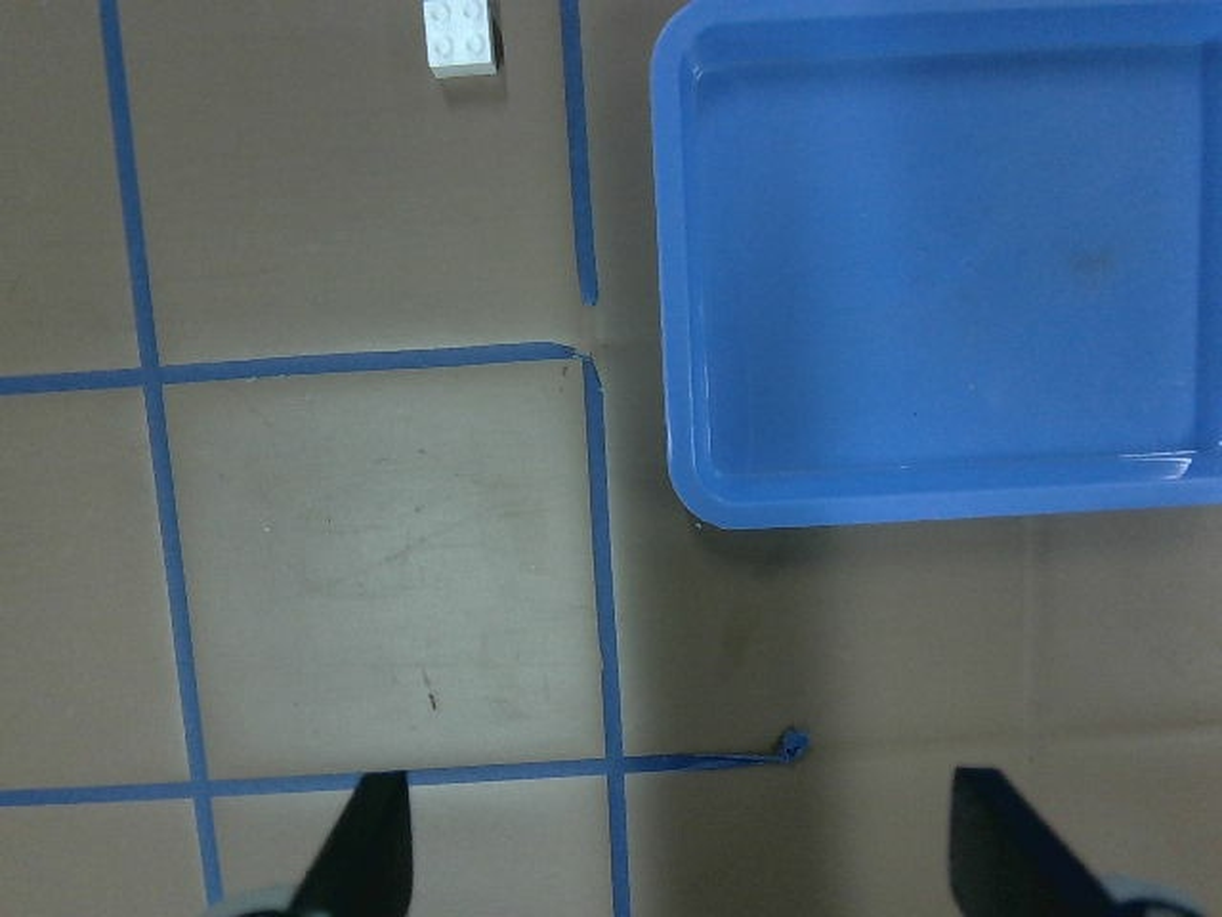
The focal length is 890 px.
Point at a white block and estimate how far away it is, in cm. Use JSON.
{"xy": [468, 56], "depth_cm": 44.7}
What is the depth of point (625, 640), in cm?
50.0
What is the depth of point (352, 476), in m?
0.490
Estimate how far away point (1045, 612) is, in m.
0.499
